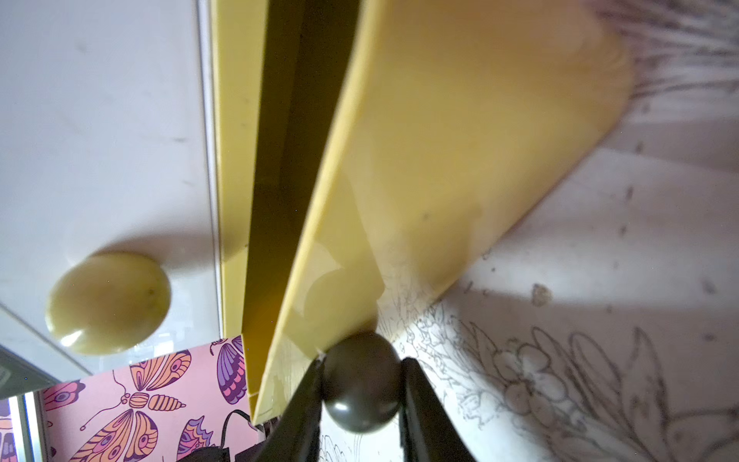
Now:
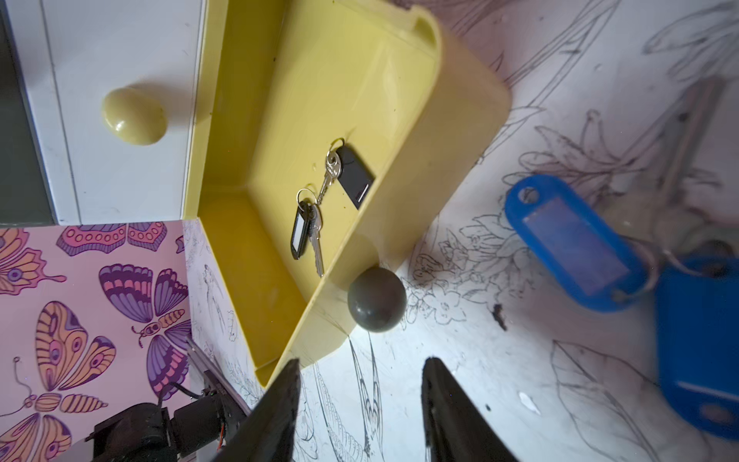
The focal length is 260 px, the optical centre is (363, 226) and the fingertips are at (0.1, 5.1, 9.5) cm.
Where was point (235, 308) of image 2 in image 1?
out of view
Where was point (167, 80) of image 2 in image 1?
[161, 226]
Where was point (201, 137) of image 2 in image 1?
[236, 272]
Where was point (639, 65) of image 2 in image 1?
out of view
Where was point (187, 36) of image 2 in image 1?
[186, 158]
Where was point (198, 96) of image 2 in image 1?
[222, 231]
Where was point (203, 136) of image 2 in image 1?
[238, 270]
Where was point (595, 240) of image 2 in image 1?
out of view
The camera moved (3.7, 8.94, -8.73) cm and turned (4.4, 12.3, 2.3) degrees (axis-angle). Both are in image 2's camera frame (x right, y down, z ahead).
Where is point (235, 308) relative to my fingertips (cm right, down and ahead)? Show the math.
In image 1: out of view, so can't triangulate
Depth by eye ≈ 19.2 cm
Right of the camera ≈ -9.5 cm
Down from the camera ≈ 5.6 cm
From the fingertips = (right, down, depth) - fingertips = (-9.5, 5.6, 19.2) - (0.1, 5.1, 9.5) = (-9.6, 0.5, 9.7) cm
Between the fingers? no
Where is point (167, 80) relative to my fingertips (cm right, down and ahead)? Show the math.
In image 1: (161, 226)
Lens distortion: small
With the camera's turn undone = (161, 226) rotated by (-4.4, -12.3, -2.3) degrees = (51, 260)
Shift in y = 260 - 80 = 180 px
Pixels from centre = 260 - 226 = 34 px
Depth = (focal length * move down - pixels from centre * move ahead) / shift = (260 * 8.94 - 34 * (-8.73)) / 180 = (2324.4 - (-296.82)) / 180 = 2621.22 / 180 = 14.6 cm
Right of the camera ≈ -11.0 cm
Down from the camera ≈ -7.7 cm
From the fingertips = (right, down, depth) - fingertips = (-11.0, -7.7, 14.6) - (0.1, 5.1, 9.5) = (-11.1, -12.8, 5.1) cm
Between the fingers? no
